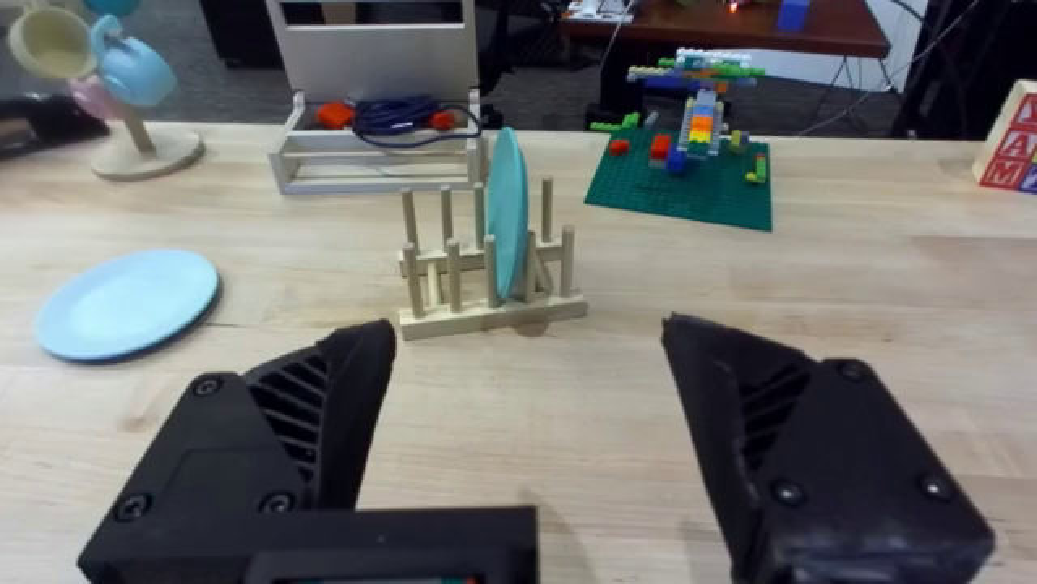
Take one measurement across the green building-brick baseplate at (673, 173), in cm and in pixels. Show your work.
Physical size ≈ 15.9 cm
Endpoints: (601, 162), (770, 188)
Size in the image = √((770 - 601)² + (188 - 162)²) = 171 px
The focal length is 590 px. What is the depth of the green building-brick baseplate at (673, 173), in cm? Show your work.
Depth = focal length · physical size / size in the image = 590 · 15.9 / 171 = 54.9 cm
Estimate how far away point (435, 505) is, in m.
0.31
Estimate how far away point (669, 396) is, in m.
0.36
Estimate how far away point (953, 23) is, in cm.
167.9
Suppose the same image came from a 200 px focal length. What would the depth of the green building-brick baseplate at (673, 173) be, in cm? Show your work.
Depth = focal length · physical size / size in the image = 200 · 15.9 / 171 = 18.6 cm
